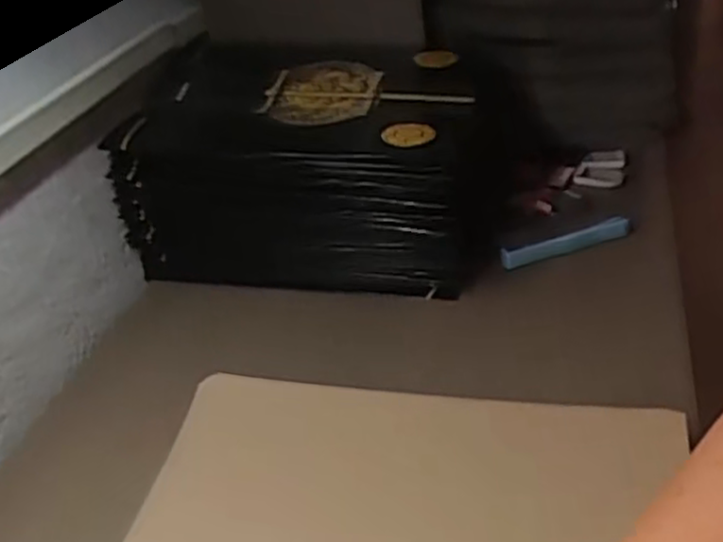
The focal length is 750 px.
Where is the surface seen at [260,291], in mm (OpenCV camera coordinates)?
(-115, 23, 851)

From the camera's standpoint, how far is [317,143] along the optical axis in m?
0.758

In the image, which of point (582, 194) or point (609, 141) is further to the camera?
point (609, 141)

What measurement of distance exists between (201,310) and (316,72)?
32.2cm

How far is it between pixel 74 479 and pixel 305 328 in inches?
10.88

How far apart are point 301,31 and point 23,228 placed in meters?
0.406

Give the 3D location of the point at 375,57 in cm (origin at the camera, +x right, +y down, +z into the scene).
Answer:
(1.7, -26.0, 91.1)

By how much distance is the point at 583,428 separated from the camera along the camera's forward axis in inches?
23.66

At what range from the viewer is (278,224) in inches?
32.06

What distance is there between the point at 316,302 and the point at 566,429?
1.064 feet

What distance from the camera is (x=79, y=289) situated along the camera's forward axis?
0.807m

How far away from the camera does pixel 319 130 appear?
0.792 m

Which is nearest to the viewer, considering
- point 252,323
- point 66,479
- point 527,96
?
point 66,479

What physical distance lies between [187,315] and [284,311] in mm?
108

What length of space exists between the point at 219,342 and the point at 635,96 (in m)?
0.592

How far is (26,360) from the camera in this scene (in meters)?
0.724

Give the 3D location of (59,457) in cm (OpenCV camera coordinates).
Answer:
(-29.9, 18.4, 74.1)

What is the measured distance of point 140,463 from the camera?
785 mm

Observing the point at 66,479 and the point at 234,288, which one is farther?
the point at 234,288

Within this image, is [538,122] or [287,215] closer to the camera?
[287,215]

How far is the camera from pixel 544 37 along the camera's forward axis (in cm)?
93.1

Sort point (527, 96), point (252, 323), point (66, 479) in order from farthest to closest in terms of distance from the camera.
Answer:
point (527, 96)
point (252, 323)
point (66, 479)

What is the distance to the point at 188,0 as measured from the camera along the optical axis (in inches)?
40.41
